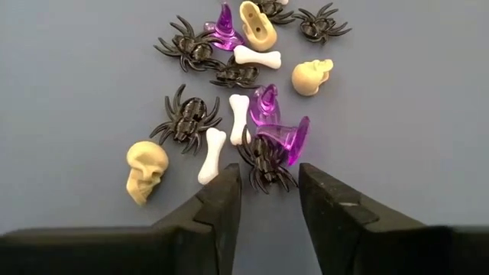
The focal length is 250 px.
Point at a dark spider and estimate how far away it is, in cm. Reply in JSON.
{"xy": [189, 122], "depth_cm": 11.3}
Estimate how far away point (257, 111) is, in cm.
11.9
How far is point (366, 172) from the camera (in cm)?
11.6
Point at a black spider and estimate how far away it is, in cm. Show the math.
Position in the image: (263, 155)
Edge pixels: (250, 164), (285, 151)
Apparent span = sqrt((285 - 250)**2 + (164 - 151)**2) = 37 px
Physical span ~ 1.7 cm
Distance = focal length * physical span / apparent span = 250 * 1.7 / 37 = 11.5 cm
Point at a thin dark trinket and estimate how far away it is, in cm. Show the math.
Position in the image: (234, 73)
Edge pixels: (217, 71), (259, 71)
Apparent span = 259 - 217 = 42 px
Physical span ~ 2.1 cm
Distance = focal length * physical span / apparent span = 250 * 2.1 / 42 = 12.5 cm
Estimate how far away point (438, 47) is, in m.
0.15
